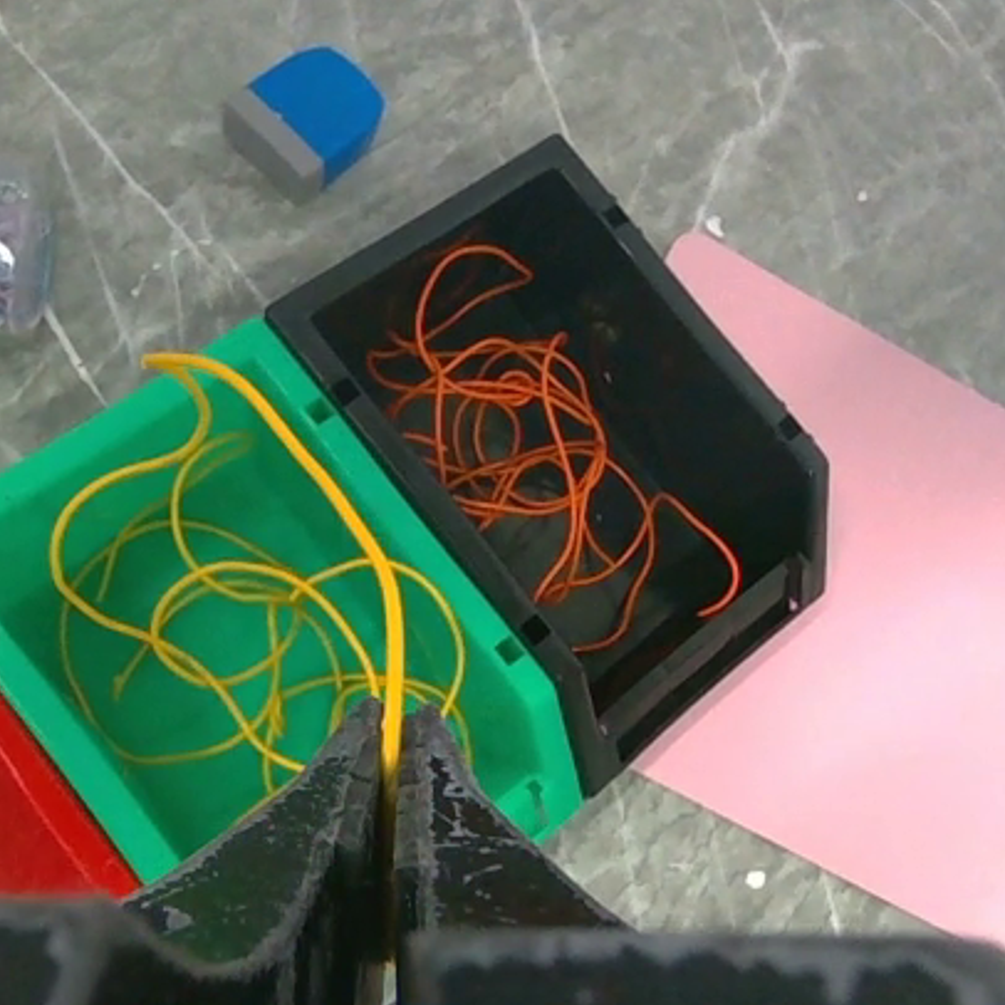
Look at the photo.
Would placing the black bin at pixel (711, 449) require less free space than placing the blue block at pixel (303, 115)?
no
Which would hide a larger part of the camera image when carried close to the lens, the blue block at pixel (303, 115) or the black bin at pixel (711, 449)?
the black bin
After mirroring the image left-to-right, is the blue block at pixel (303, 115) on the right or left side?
right
